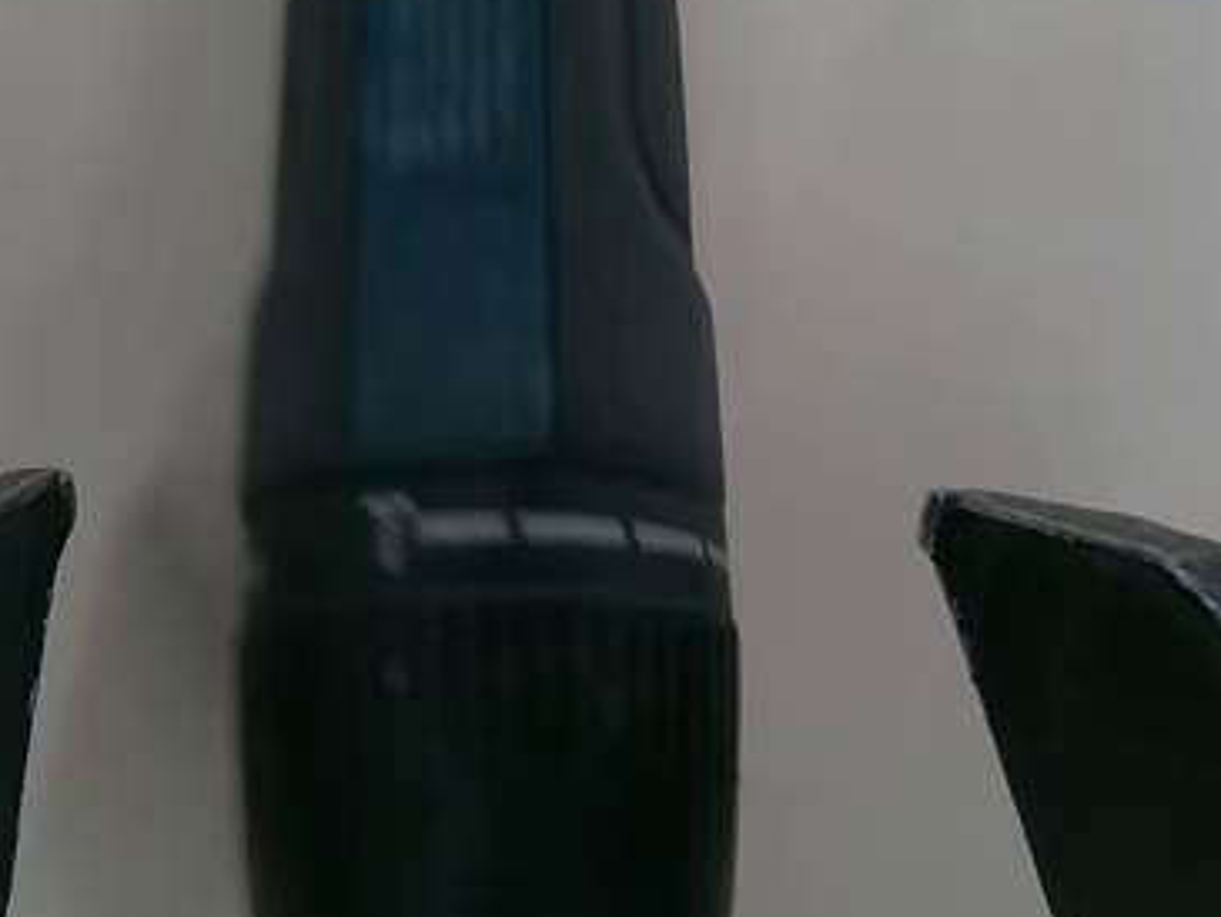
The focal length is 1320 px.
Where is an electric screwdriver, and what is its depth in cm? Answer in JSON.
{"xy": [493, 671], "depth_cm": 8.1}
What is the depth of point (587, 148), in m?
0.092
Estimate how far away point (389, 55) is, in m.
0.092
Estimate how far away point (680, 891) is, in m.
0.085
